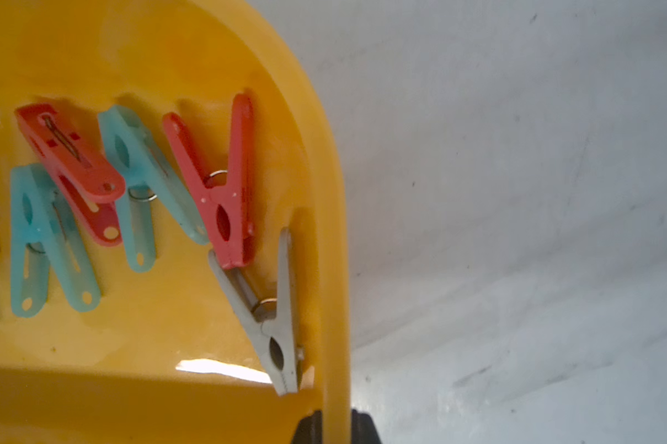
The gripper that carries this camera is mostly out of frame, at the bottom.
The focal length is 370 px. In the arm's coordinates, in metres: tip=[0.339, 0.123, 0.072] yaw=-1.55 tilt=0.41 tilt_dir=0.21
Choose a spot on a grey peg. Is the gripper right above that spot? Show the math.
Grey peg: at (270, 324)
Spot straight below the gripper: (341, 435)
Error right in the image ≈ -0.028 m
Error up in the image ≈ 0.016 m
Image right, in the arm's axes = (cos(yaw), sin(yaw)) = (cos(-1.55), sin(-1.55)) = (0.021, -1.000)
Image up, in the arm's axes = (-sin(yaw), cos(yaw)) = (1.000, 0.021)
Move = error right * image right + error up * image up = -0.028 * (0.021, -1.000) + 0.016 * (1.000, 0.021) = (0.015, 0.028) m
Goal = tip + move = (0.339, 0.123) + (0.015, 0.028) = (0.354, 0.151) m
Distance to move = sqrt(0.015^2 + 0.028^2) = 0.032 m
Lined up (within 0.02 m)? 0.032 >= 0.02, so no
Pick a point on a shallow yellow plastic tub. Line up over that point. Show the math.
Shallow yellow plastic tub: at (49, 440)
Spot straight below the gripper: (341, 435)
Error right in the image ≈ -0.116 m
Error up in the image ≈ -0.032 m
Image right, in the arm's axes = (cos(yaw), sin(yaw)) = (cos(-1.55), sin(-1.55)) = (0.021, -1.000)
Image up, in the arm's axes = (-sin(yaw), cos(yaw)) = (1.000, 0.021)
Move = error right * image right + error up * image up = -0.116 * (0.021, -1.000) + (-0.032) * (1.000, 0.021) = (-0.034, 0.115) m
Goal = tip + move = (0.339, 0.123) + (-0.034, 0.115) = (0.305, 0.238) m
Distance to move = sqrt((-0.034)^2 + 0.115^2) = 0.120 m
Lined up to begin with (within 0.02 m)? 0.120 >= 0.02, so no
